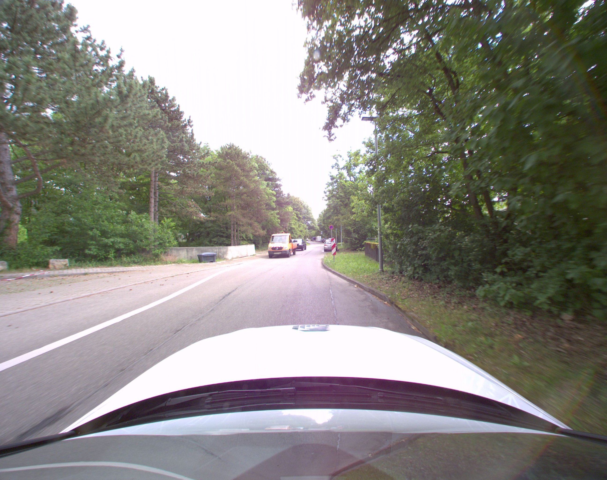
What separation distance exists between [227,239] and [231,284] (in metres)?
21.2

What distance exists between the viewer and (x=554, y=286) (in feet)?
12.2

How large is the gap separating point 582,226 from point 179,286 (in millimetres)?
9574

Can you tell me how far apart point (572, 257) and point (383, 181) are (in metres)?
5.70

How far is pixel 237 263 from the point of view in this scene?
16.3 meters

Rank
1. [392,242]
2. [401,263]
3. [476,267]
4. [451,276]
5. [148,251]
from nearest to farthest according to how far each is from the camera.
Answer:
[476,267], [451,276], [401,263], [392,242], [148,251]

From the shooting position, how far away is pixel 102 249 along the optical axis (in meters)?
13.4

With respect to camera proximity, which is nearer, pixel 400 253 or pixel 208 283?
pixel 400 253

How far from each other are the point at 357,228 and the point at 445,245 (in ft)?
58.4

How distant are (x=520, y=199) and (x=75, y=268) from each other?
17466mm

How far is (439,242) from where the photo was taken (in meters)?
5.40

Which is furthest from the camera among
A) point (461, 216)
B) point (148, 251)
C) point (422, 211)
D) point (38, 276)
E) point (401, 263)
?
point (148, 251)

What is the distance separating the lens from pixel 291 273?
35.4 ft

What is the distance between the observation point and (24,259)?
11.4 m

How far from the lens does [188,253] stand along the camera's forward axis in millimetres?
16310

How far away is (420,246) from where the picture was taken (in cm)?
656

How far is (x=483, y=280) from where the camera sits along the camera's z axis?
4849 millimetres

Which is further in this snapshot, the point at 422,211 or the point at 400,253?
the point at 400,253

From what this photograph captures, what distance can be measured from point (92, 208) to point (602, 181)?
19465 mm

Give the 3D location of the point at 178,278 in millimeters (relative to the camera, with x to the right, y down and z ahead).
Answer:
(-5747, 1738, 10102)

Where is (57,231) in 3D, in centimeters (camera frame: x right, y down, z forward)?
(-1528, -43, 1386)

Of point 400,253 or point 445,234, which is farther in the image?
point 400,253

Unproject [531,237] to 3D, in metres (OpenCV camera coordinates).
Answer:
(3.94, -0.02, 4.00)
